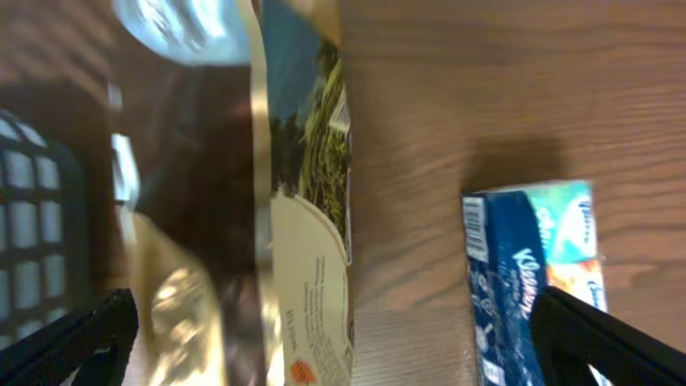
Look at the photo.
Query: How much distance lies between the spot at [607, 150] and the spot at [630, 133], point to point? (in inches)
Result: 0.9 inches
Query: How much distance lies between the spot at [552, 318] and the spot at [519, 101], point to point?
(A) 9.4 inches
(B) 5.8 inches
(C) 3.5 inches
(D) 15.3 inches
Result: (A)
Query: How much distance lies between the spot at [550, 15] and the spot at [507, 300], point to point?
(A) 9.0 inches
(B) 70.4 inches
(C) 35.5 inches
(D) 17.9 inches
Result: (A)
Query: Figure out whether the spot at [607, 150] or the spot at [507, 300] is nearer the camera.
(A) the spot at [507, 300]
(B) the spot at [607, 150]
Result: (A)
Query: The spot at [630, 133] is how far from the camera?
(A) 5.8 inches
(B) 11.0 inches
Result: (B)
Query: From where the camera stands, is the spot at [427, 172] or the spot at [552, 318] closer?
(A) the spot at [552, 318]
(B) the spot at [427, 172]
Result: (A)
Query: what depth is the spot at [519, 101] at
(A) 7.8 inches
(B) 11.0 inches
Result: (B)
